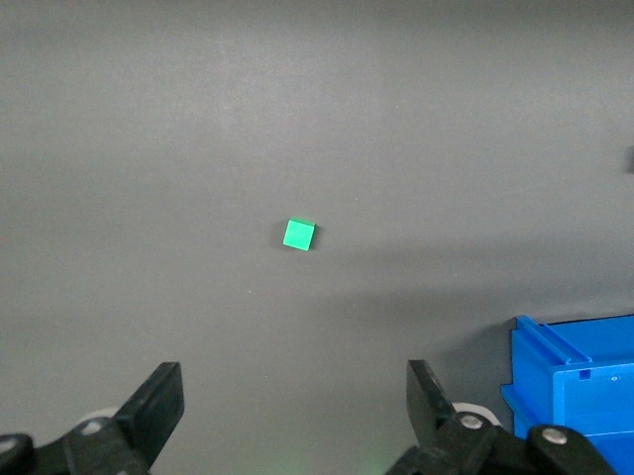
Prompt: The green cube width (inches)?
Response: The green cube: about 1.4 inches.

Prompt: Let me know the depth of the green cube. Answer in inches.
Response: I'd say 20.8 inches.

